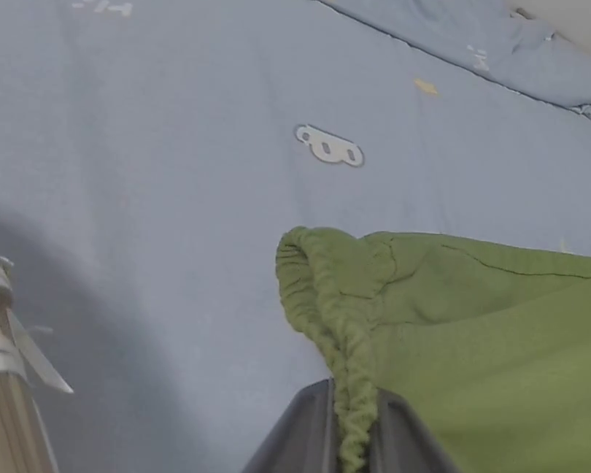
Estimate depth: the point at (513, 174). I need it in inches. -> 13.1
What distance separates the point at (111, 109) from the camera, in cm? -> 21.0
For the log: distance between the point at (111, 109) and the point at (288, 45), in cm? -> 18.2
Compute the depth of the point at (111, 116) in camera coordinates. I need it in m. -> 0.207
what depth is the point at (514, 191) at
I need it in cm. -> 31.4
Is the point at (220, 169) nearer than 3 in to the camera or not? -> no
